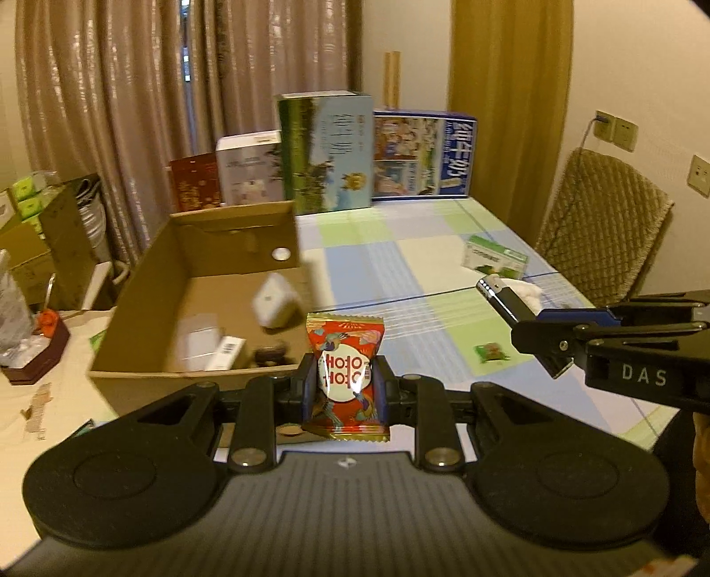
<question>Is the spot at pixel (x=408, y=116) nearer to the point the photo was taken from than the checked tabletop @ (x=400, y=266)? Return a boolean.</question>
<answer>false</answer>
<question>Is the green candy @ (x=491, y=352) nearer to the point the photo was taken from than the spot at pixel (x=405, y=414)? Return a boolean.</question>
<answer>false</answer>
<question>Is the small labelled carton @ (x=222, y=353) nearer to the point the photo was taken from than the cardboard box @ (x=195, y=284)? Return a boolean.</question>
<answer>true</answer>
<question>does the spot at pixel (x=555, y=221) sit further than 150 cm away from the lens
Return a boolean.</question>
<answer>false</answer>
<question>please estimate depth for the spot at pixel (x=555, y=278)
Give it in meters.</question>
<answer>0.567 m</answer>
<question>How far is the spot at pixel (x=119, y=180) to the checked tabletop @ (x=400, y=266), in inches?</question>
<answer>60.3 in</answer>
